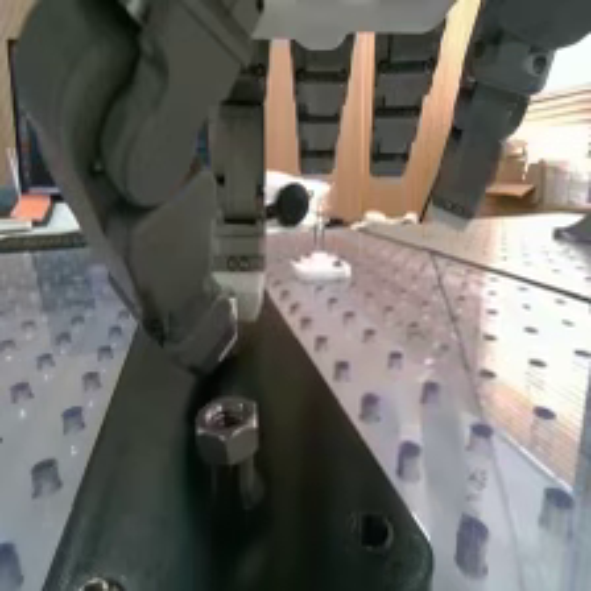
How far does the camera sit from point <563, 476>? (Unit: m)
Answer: 0.093 m or so.
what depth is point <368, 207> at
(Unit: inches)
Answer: 115.4 in from the camera.
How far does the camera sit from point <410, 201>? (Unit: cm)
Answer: Close to 309.9 cm.
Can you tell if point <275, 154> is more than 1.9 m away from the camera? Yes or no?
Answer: Yes
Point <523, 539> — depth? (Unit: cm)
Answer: Approximately 7.8 cm.
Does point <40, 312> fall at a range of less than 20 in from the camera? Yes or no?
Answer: Yes
